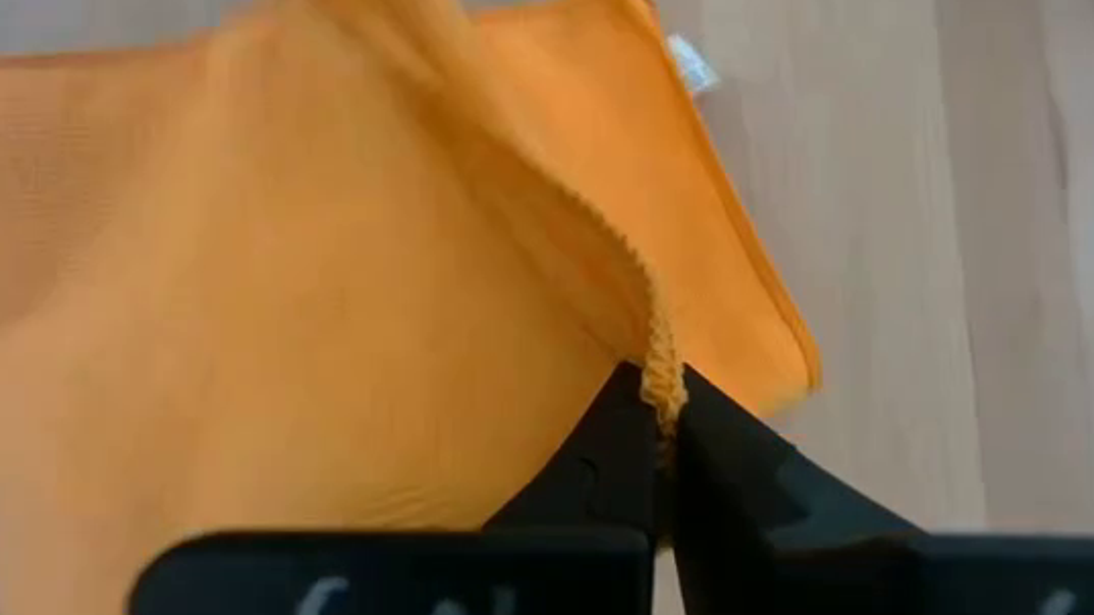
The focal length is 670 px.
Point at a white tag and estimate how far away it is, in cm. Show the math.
Pixel: (697, 74)
Edge pixels: (679, 36), (706, 90)
Size in pixels = sqrt((706 - 679)^2 + (90 - 36)^2) = 60 px
True size ≈ 2.1 cm
Distance = focal length * true size / size in pixels = 670 * 2.1 / 60 = 23.4 cm
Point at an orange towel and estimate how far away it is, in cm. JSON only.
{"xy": [322, 231], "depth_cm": 17.5}
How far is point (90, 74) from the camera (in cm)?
17.1
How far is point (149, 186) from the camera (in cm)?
16.8
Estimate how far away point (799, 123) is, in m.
0.232
